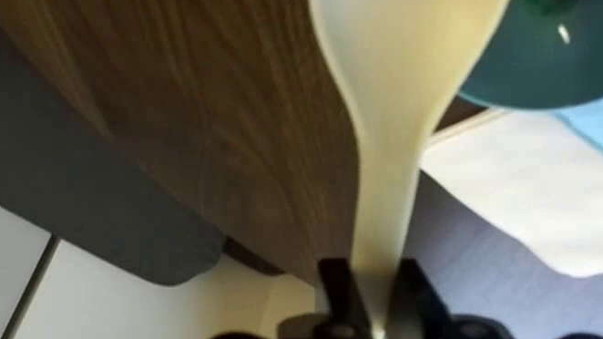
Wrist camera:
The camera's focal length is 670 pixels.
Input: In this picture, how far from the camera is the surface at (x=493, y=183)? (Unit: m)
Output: Roughly 0.305 m
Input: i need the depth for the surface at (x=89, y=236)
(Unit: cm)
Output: Roughly 146.8 cm
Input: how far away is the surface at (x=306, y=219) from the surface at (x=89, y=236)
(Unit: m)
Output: Roughly 1.186 m
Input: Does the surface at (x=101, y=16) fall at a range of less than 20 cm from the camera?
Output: No
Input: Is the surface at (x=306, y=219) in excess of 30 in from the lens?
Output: No
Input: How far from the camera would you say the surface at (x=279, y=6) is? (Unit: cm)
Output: Roughly 25.4 cm
